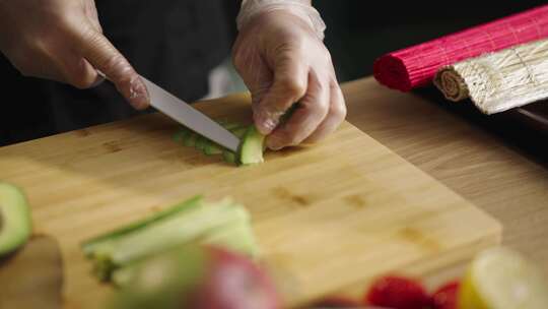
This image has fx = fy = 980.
distance from camera to pixel column 328, row 98?
Around 773 millimetres
From where this photo was taken, how far away is the kitchen knife?
Around 783 millimetres
From the camera's point of view, is the transparent plastic glove seen at column 288, row 78 or the sliced cucumber seen at column 172, row 234 farther away?
The transparent plastic glove
Is the distance from the camera to pixel column 235, row 237 greater than the distance to pixel column 294, row 177? Write 1 for yes and 0 for no.
0
How far back from the lens is pixel column 83, row 25?
Around 769 millimetres
Please give distance of the sliced cucumber seen at column 172, row 234 from the kitchen knife seen at column 190, row 116.
Around 173 millimetres
